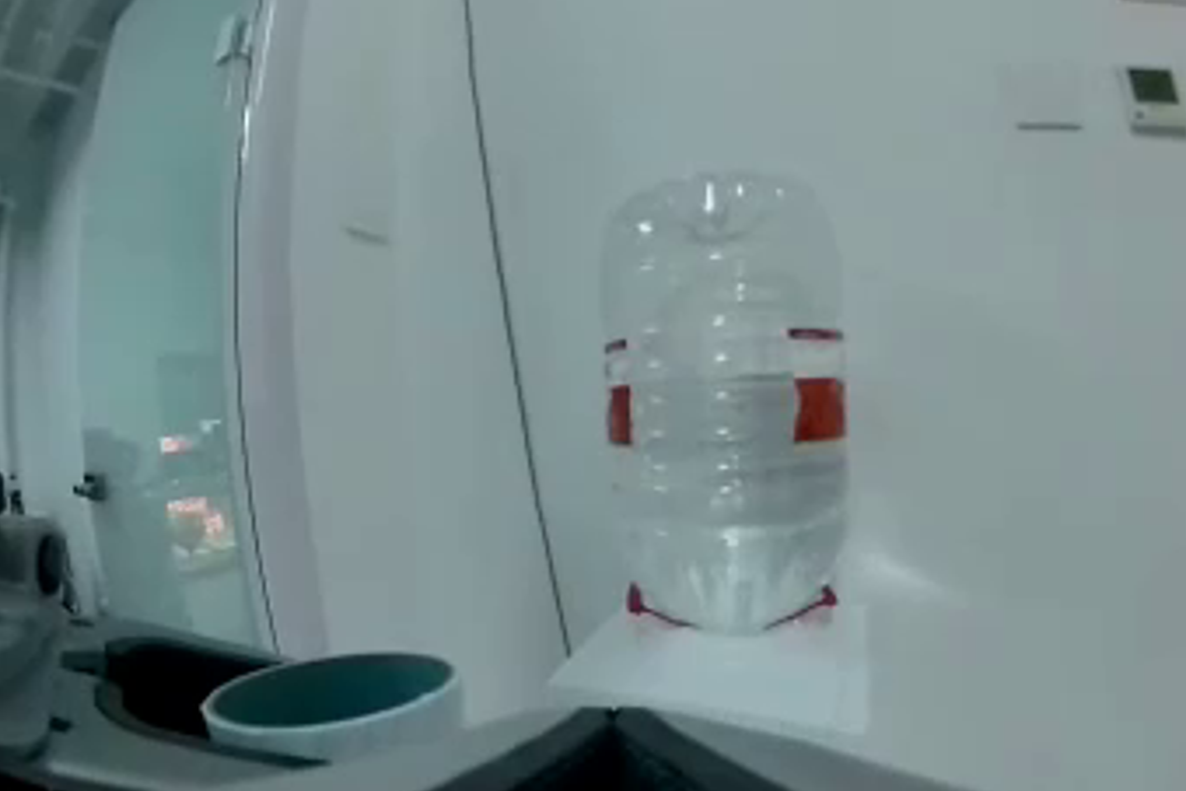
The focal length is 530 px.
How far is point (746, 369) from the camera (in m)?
0.445
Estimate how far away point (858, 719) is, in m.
0.397
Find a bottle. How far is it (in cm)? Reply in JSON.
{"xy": [725, 344], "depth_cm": 44.9}
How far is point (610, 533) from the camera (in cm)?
75.8
